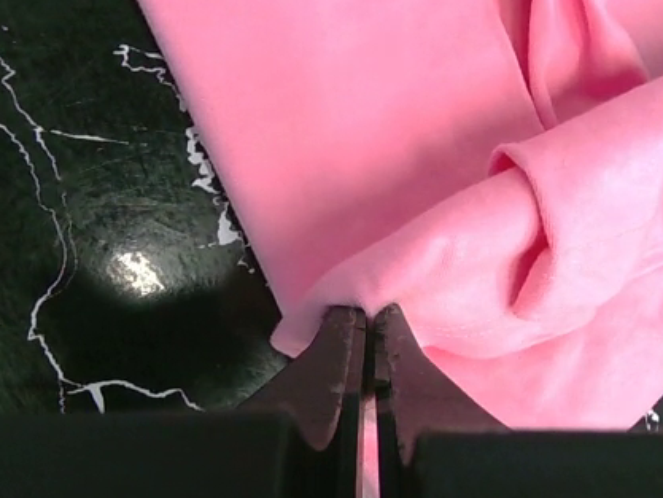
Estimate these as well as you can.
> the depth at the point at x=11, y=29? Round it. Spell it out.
six inches
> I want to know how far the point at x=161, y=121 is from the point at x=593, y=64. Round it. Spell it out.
six inches
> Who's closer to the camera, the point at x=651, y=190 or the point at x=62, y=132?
the point at x=62, y=132
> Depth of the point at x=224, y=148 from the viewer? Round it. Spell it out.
seven inches
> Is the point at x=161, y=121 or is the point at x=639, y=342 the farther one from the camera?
the point at x=639, y=342
